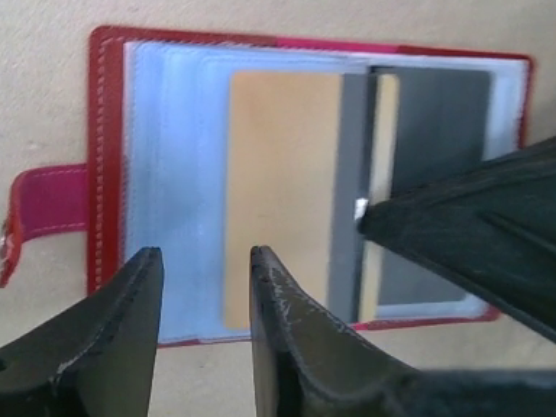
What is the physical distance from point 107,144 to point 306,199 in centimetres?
6.7

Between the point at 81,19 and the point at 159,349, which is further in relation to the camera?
the point at 159,349

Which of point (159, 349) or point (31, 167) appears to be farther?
point (159, 349)

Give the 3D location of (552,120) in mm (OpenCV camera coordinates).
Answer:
(107, -35, 226)

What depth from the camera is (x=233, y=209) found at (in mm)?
181

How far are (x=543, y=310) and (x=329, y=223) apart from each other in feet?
0.226

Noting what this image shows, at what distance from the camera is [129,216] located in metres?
0.176

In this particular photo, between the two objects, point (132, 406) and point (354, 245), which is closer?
point (132, 406)

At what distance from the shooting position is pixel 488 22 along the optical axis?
206 mm

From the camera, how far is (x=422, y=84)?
201 millimetres

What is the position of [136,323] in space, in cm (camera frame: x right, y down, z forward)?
(-2.5, 2.0, 10.0)

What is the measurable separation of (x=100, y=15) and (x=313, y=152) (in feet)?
0.261

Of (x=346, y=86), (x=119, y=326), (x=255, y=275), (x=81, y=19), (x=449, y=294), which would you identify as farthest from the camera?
(x=449, y=294)

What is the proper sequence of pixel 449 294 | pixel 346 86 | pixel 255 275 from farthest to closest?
pixel 449 294 → pixel 346 86 → pixel 255 275

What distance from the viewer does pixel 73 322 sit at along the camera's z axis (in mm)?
91

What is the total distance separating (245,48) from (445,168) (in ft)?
0.278

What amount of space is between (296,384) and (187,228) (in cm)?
11.8

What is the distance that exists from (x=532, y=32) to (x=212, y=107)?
0.128 meters

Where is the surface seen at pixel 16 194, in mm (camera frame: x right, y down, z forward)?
(-79, -4, 164)

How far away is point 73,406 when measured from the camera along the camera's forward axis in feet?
0.198

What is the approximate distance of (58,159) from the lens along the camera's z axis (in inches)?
6.54

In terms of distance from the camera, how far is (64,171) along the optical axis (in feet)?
0.547

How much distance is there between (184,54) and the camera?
16.9 cm
